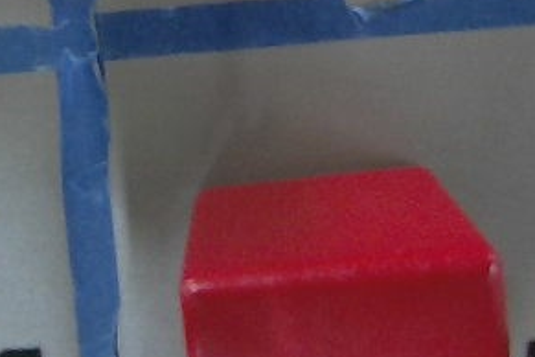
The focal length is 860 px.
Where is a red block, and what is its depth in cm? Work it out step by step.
Pixel: (342, 319)
Opposite edges: (186, 352), (509, 331)
Apparent span = √((509 − 186)² + (352 − 331)²) = 324 px
Real span ≈ 4.9 cm
Distance from the camera = focal length × real span ÷ apparent span = 860 × 4.9 ÷ 324 = 13.0 cm
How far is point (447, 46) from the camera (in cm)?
17.2
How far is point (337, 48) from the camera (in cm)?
17.3
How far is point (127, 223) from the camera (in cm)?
18.0
